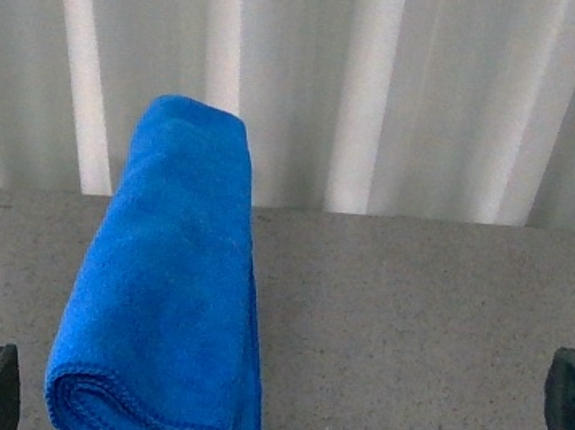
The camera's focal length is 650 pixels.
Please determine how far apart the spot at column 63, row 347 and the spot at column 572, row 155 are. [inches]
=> 24.8
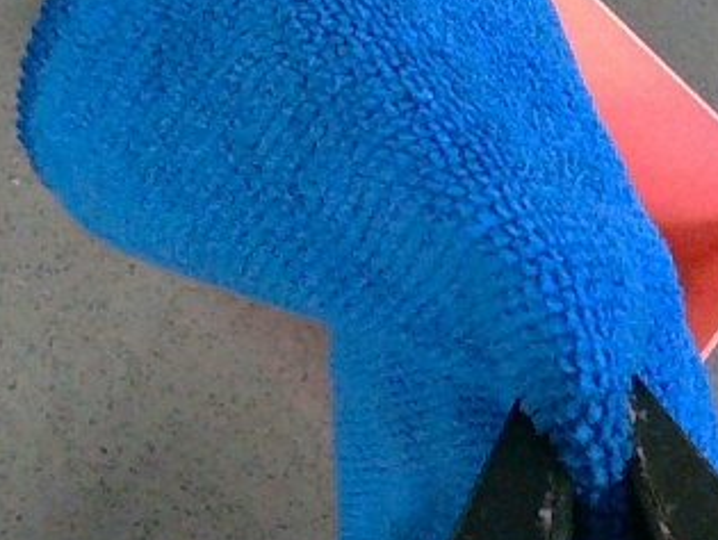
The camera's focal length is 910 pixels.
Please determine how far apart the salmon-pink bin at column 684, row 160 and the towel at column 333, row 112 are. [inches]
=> 19.7
